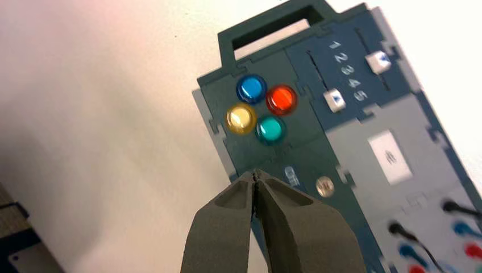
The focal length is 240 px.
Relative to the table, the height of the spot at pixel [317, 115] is 3 inches.
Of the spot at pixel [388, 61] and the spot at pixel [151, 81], the spot at pixel [151, 81] is lower.
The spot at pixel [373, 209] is 3 inches above the table.
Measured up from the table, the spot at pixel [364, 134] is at 3 inches.
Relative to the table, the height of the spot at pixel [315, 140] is 3 inches.
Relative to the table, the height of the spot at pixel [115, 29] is 0 inches.
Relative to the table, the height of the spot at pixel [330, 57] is 3 inches.
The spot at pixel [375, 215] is 3 inches above the table.
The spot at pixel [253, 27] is 3 inches above the table.
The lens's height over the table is 13 inches.
